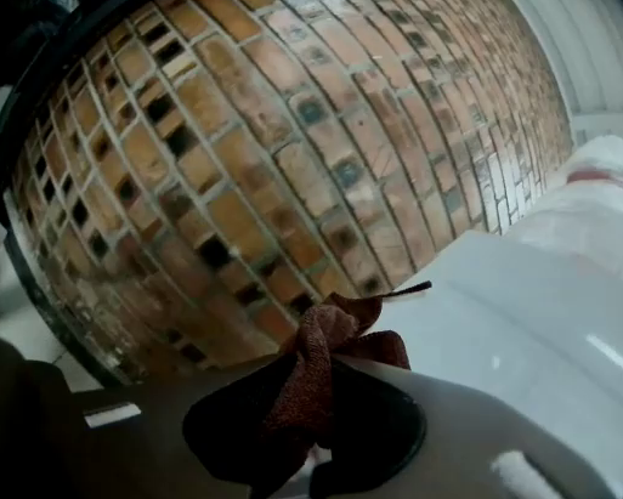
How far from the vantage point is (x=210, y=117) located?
0.694 ft

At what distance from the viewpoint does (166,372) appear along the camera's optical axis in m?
0.290

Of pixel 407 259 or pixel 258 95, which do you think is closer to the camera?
pixel 258 95

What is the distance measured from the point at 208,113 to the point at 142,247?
0.746 feet

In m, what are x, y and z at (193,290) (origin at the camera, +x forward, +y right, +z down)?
(0.265, -0.194, 0.066)

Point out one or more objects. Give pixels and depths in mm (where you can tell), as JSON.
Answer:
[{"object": "cloth", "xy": [317, 372], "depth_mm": 87}, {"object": "dispenser", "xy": [524, 323]}]

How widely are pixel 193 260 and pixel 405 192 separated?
360 millimetres

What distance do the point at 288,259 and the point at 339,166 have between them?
0.159 m

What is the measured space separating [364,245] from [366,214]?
0.170 feet

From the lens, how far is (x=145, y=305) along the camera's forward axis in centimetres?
25.2

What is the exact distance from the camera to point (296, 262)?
0.285m

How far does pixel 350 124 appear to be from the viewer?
24.9cm

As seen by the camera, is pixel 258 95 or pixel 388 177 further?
pixel 388 177

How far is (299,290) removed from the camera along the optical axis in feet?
0.975

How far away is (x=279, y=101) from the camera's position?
22.4 centimetres

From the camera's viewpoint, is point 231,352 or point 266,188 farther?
point 231,352

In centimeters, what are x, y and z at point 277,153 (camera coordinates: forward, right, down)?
(24.2, -4.7, -13.5)

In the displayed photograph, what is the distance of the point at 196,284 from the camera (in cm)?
26.4
